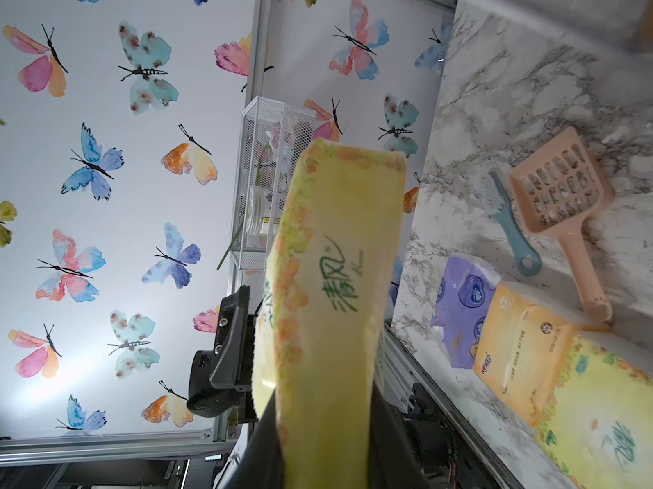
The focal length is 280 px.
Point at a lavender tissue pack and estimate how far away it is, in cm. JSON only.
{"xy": [470, 280], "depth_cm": 39.7}
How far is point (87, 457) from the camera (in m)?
0.602
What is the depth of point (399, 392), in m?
0.612
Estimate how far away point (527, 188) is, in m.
0.362
